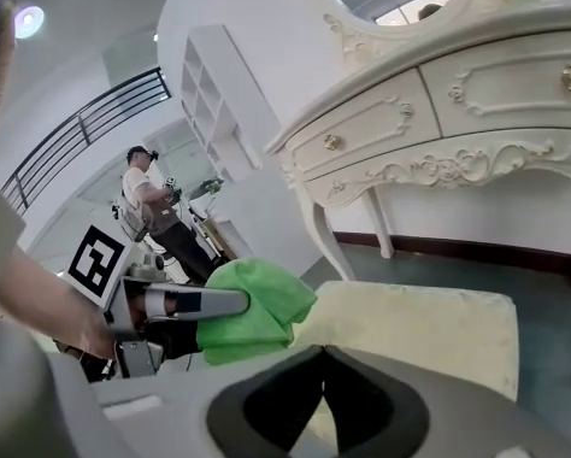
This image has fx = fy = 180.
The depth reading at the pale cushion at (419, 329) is 16.6 centimetres.
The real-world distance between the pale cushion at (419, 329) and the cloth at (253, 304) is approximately 21.2 centimetres.
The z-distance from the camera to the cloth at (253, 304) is 20.3 centimetres.
